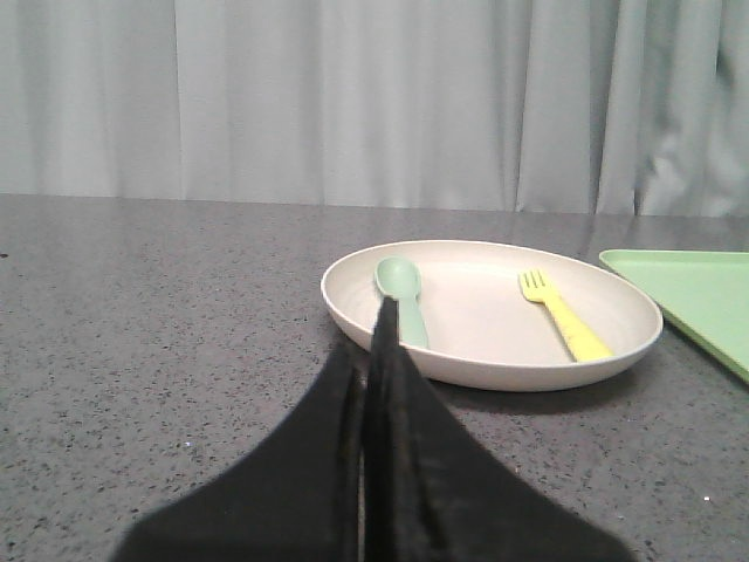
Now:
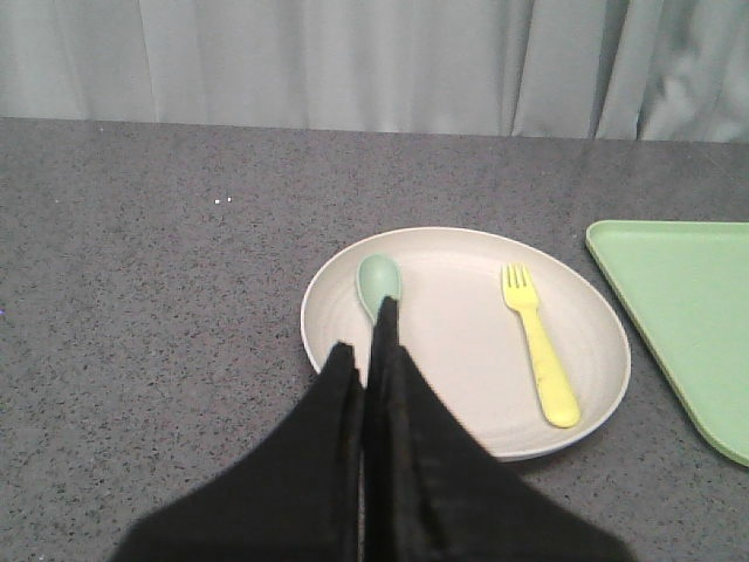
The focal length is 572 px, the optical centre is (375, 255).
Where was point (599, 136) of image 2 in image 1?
[600, 211]
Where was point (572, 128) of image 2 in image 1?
[573, 202]
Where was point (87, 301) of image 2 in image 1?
[104, 295]
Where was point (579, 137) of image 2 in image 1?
[581, 212]
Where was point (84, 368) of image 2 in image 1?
[97, 334]
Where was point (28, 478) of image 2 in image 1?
[27, 404]
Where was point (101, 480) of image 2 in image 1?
[106, 406]
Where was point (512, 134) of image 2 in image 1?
[515, 209]
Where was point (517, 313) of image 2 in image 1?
[539, 303]
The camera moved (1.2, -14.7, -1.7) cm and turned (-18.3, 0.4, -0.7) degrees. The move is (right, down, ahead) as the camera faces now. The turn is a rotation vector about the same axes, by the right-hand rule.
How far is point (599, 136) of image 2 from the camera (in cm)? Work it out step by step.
Match in image 1: (600, 211)
Lens distortion: small
Corrected for the turn = (600, 211) rotated by (18.3, -0.4, 0.7) degrees = (615, 19)
Disparity in y = 19 - 136 = -117 px
Pixels from centre = 19 - 255 = -236 px
Depth = (focal length · move down - pixels from centre · move ahead) / disparity = (572 · (-14.7) - (-236) · (-1.7)) / (-117) = (-8408.4 - 401.2) / (-117) = -8809.6 / (-117) = 75.3 cm
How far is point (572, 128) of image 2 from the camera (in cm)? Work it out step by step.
Match in image 1: (573, 202)
Lens distortion: small
Corrected for the turn = (573, 202) rotated by (18.3, -0.4, 0.7) degrees = (587, 8)
Disparity in y = 8 - 128 = -120 px
Pixels from centre = 8 - 255 = -247 px
Depth = (focal length · move down - pixels from centre · move ahead) / disparity = (572 · (-14.7) - (-247) · (-1.7)) / (-120) = (-8408.4 - 419.9) / (-120) = -8828.3 / (-120) = 73.6 cm
